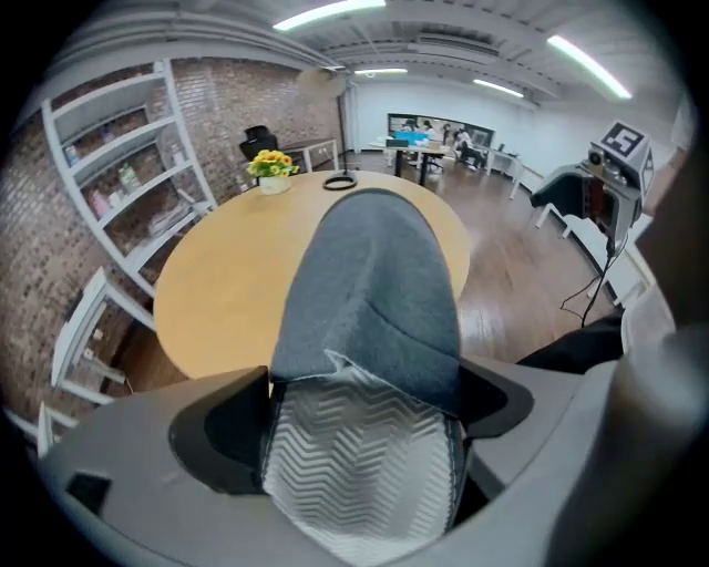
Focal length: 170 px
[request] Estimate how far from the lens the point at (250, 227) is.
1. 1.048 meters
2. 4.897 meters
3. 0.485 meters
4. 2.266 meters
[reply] 3
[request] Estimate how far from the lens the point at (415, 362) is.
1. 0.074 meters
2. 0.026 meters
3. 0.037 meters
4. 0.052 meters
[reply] 1
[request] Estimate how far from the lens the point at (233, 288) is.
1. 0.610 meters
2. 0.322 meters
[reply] 2
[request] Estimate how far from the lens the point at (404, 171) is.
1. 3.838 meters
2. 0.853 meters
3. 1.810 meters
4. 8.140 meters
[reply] 1
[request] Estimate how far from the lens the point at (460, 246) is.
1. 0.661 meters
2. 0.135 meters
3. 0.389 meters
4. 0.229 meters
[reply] 3
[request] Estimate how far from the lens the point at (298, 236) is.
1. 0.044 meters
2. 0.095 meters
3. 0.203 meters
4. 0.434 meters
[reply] 4
